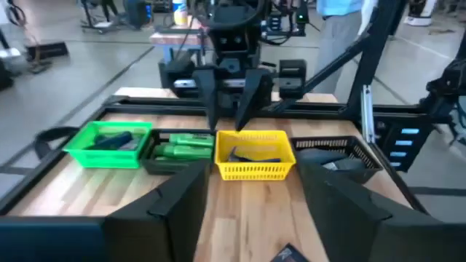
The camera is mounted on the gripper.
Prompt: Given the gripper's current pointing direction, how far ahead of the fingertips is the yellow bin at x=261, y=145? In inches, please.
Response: 16.1 in.

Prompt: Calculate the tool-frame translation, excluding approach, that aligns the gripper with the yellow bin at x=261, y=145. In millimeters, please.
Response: Right by 49 mm / down by 158 mm.

